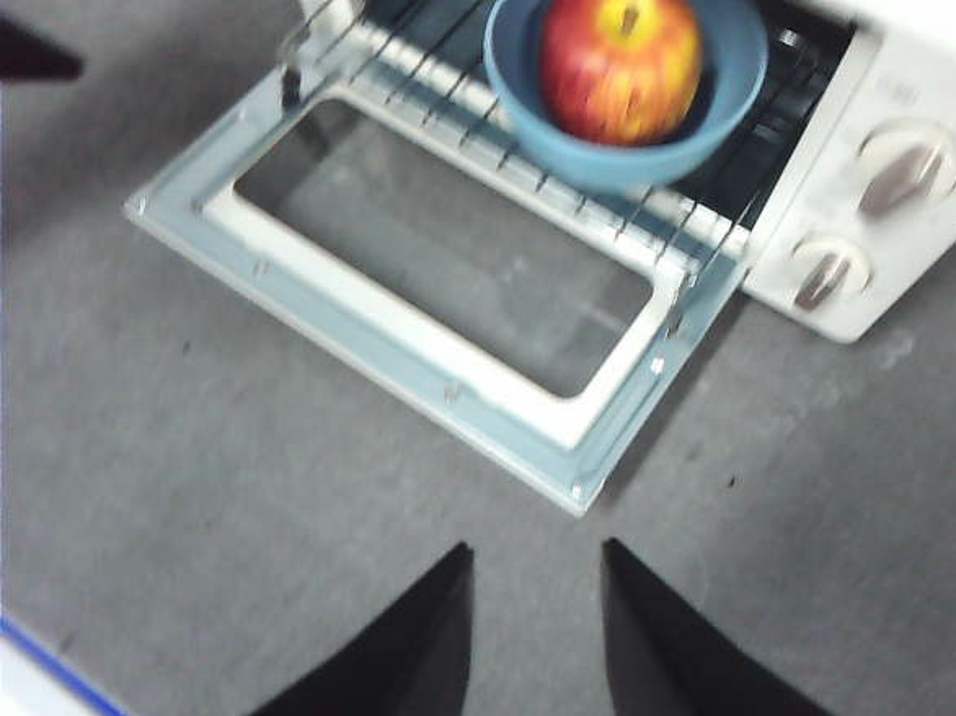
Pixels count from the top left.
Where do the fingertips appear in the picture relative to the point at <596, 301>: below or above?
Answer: below
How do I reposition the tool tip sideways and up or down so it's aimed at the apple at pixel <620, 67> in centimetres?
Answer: right 3.5, up 8.6
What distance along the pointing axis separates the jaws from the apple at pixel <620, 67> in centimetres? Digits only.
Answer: 22.7
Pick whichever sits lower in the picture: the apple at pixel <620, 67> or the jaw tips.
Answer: the jaw tips
